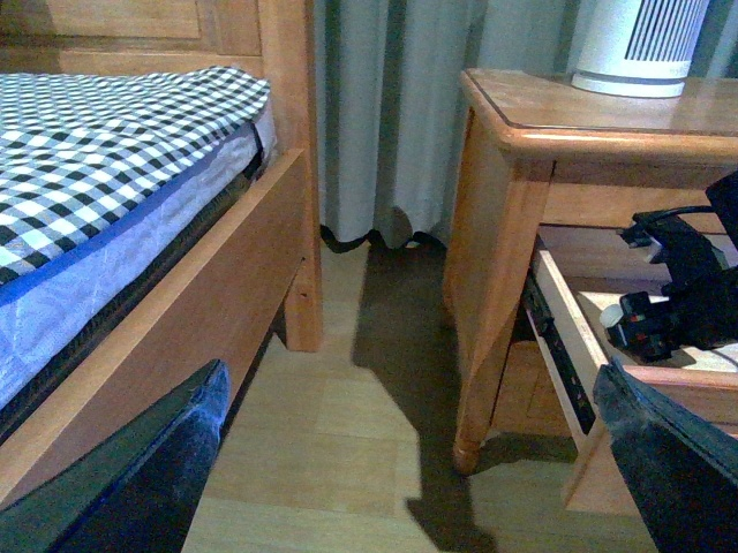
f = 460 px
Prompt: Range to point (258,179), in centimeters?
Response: 53.9 centimeters

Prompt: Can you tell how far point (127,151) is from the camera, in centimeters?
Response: 32.1 centimeters

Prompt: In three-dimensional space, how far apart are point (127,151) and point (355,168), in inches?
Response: 29.1 inches

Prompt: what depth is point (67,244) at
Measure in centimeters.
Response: 24.8 centimeters

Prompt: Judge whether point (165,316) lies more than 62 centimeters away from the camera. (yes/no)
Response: No

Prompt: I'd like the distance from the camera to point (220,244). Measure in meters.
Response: 0.396 meters

